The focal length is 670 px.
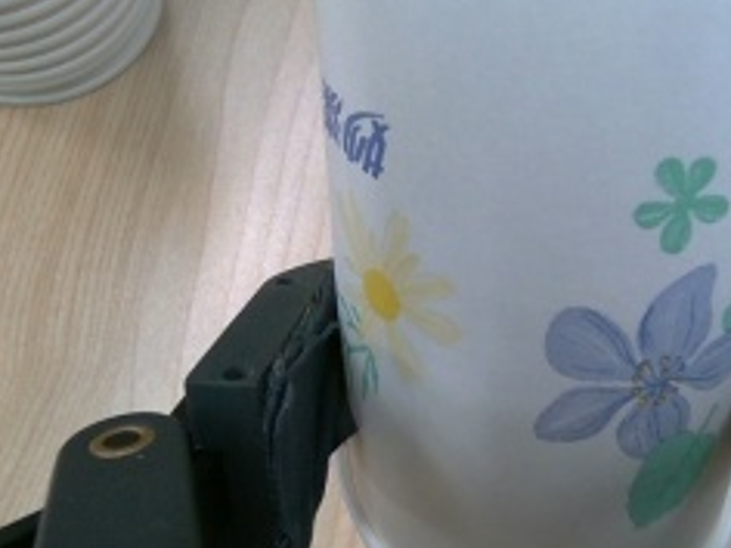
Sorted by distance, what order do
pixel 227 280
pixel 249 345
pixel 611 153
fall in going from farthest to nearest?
pixel 227 280, pixel 249 345, pixel 611 153

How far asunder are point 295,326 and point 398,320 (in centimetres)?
1.6

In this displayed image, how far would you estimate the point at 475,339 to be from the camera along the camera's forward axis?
0.069 m

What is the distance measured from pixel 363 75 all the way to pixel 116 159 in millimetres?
158

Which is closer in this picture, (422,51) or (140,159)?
(422,51)

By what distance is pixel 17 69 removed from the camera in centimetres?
19.7

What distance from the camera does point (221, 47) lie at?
0.216 meters

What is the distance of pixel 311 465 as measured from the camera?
0.083 m

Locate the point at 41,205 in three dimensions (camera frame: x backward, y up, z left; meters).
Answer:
(-0.202, 0.018, 0.087)

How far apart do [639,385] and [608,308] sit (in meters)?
0.011

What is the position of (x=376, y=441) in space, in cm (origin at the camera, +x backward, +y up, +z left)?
(-8.8, -2.2, -0.2)

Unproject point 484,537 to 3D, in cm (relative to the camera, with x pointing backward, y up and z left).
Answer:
(-8.1, -3.3, -1.5)

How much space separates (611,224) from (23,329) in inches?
6.83

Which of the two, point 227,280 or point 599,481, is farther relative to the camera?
point 227,280

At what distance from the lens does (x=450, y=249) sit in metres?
0.066

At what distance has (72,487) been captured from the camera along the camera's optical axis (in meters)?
0.065

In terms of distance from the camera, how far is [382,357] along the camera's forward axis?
79 mm

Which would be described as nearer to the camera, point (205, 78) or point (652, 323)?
point (652, 323)

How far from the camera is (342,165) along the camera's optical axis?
0.073m

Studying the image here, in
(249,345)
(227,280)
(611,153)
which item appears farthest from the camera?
(227,280)

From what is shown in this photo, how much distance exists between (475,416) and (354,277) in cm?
2.1

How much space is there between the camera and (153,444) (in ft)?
0.231

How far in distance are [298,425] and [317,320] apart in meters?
0.015
